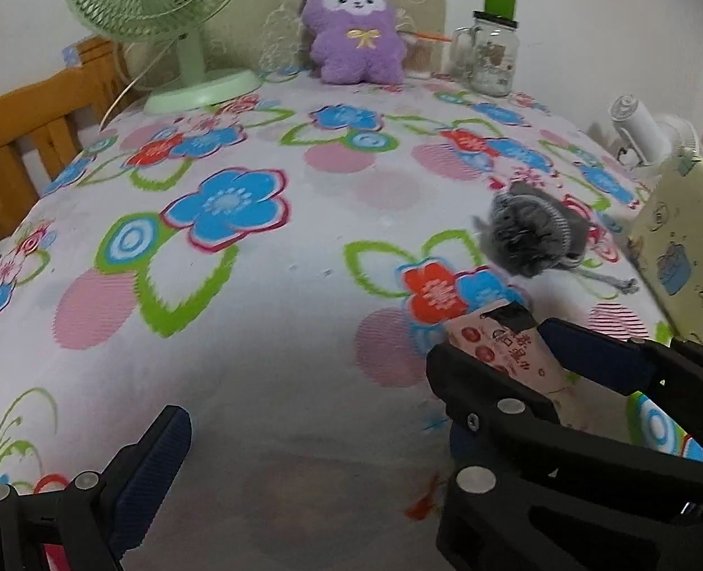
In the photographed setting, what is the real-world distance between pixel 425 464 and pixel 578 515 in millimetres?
76

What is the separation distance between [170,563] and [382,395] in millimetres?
102

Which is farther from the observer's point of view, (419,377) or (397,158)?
(397,158)

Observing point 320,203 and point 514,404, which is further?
point 320,203

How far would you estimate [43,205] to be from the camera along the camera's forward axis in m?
0.23

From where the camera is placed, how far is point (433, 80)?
499 millimetres

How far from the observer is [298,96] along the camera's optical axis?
0.38m

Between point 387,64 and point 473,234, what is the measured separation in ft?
1.19

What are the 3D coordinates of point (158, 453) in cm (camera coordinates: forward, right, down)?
(7.9, -5.5, 4.8)

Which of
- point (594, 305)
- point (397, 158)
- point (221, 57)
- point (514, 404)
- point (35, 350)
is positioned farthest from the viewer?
point (221, 57)

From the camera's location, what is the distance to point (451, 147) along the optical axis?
290 mm

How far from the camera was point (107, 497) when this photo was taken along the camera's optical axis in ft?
0.18

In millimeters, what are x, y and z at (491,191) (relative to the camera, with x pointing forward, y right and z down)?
(240, 106, -72)

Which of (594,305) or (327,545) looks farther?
(594,305)

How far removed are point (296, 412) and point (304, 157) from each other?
0.666 feet

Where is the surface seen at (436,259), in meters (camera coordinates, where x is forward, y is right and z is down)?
(0.182, 0.046, -0.014)

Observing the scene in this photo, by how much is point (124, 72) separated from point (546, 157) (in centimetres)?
64.9

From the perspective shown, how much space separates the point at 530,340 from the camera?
13.8cm

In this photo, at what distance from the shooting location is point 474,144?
30.2cm

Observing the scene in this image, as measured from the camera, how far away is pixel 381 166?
25.2 centimetres

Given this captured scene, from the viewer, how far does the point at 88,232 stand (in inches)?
7.60

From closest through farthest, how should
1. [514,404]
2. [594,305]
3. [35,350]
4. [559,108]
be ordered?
[514,404]
[35,350]
[594,305]
[559,108]

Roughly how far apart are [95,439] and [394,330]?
0.14 metres
